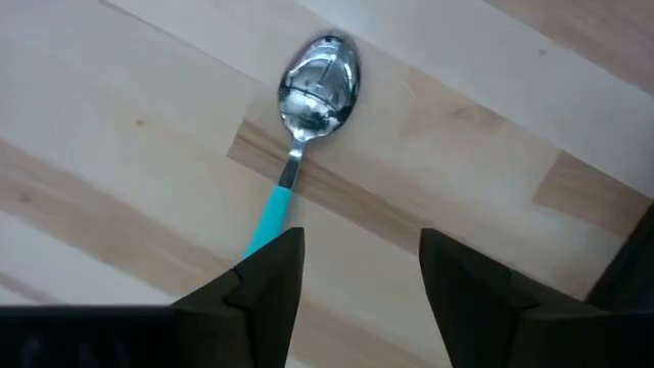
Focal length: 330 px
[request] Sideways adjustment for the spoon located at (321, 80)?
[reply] left: 1.6 cm
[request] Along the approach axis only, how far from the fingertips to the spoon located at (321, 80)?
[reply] about 7.7 cm
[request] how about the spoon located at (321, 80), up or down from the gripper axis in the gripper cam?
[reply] up
